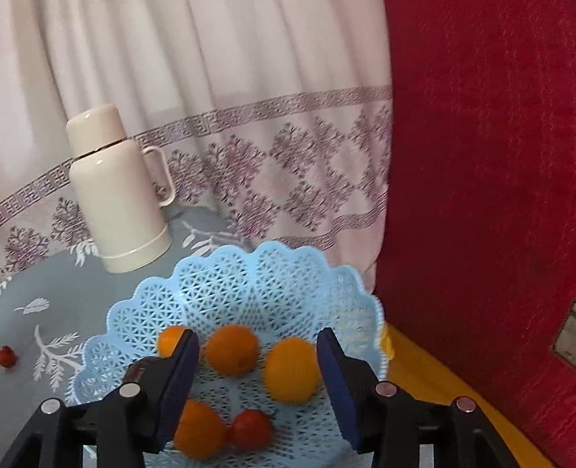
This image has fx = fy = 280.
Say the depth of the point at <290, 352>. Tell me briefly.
16.4 cm from the camera.
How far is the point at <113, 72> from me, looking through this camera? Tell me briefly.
Approximately 45.9 cm.
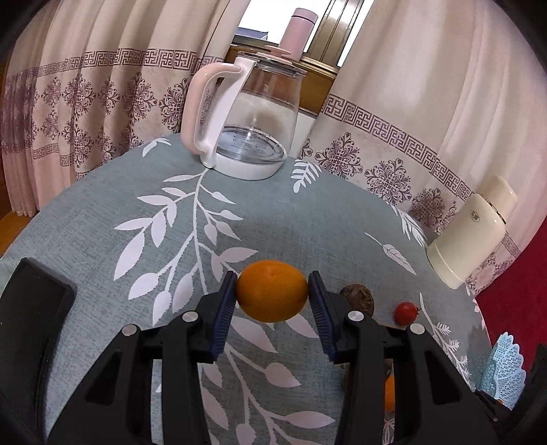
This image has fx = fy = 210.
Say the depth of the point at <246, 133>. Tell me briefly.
28.4 cm from the camera.
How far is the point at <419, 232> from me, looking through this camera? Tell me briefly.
Approximately 41.8 cm.
